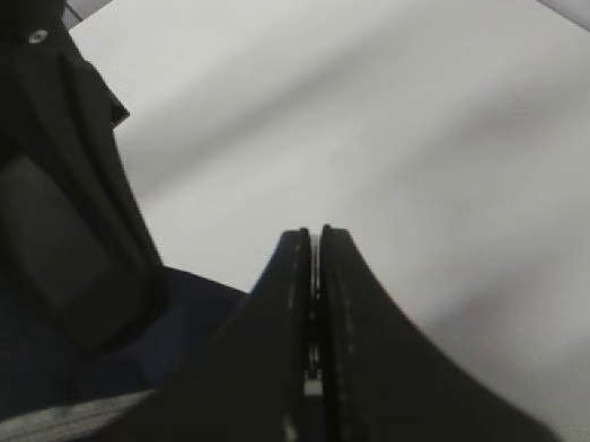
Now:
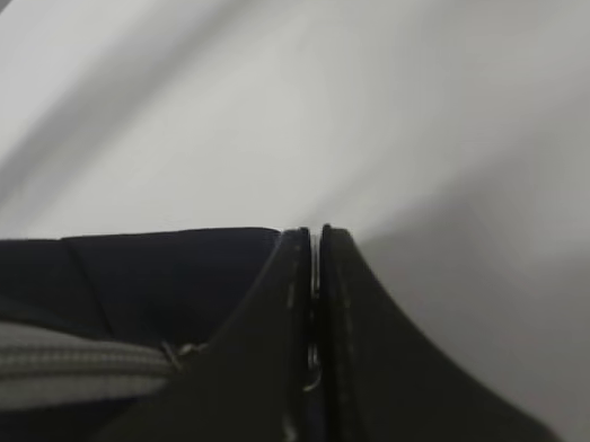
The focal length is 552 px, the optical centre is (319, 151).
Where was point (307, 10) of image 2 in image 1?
[342, 122]
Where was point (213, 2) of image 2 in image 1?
[253, 94]
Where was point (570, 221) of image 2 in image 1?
[565, 360]
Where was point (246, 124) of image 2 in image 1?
[275, 215]
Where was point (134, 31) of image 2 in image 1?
[171, 103]
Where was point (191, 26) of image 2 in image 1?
[228, 111]
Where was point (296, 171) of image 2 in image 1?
hidden
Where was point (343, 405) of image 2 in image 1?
on the gripper
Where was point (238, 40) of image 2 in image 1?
[274, 134]
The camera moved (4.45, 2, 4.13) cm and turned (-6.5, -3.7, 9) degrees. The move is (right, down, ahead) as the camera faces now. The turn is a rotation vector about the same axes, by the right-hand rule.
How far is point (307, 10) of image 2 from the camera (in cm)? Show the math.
Same point in image 1: (342, 122)
Lens distortion: small
Corrected for the turn = (342, 122) rotated by (6.5, 3.7, -9) degrees = (368, 52)
Parallax in x = 368 - 307 = 61 px
Pixels from centre = 368 - 319 = 49 px
Depth = (focal length * move right - pixels from centre * move ahead) / parallax = (552 * 4.45 - 49 * 4.13) / 61 = (2456.4 - 202.37) / 61 = 2254.03 / 61 = 37.0 cm
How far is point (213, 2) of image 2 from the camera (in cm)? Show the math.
Same point in image 1: (253, 94)
Lens distortion: small
Corrected for the turn = (253, 94) rotated by (6.5, 3.7, -9) degrees = (275, 39)
Parallax in x = 275 - 213 = 62 px
Pixels from centre = 275 - 319 = -44 px
Depth = (focal length * move right - pixels from centre * move ahead) / parallax = (552 * 4.45 - (-44) * 4.13) / 62 = (2456.4 - (-181.72)) / 62 = 2638.12 / 62 = 42.6 cm
